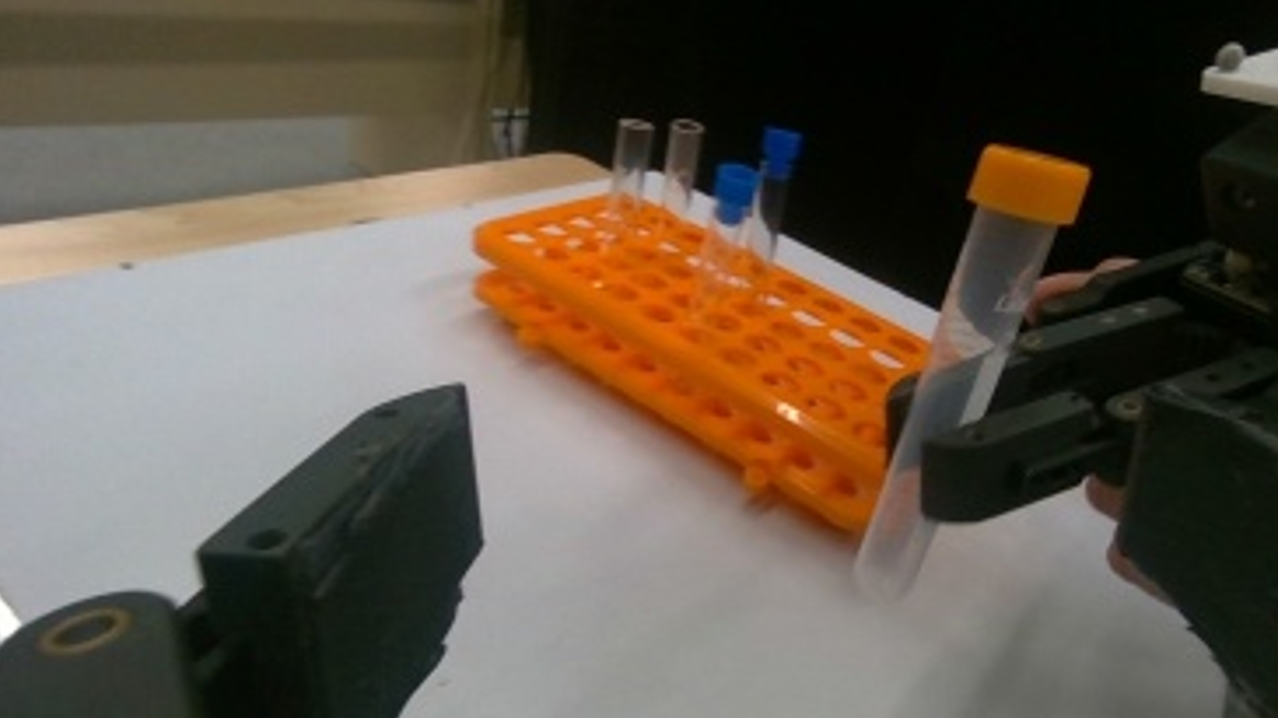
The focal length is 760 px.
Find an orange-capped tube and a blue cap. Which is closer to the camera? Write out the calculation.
Orange-capped tube: at (1027, 187), depth ≈ 14.4 cm
Blue cap: at (779, 138), depth ≈ 34.2 cm
Depths: 14.4 < 34.2
Closer to the camera: orange-capped tube
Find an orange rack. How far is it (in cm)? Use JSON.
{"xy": [768, 380], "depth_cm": 32.8}
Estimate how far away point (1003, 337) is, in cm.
15.9
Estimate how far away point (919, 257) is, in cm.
116.8
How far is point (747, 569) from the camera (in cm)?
29.9
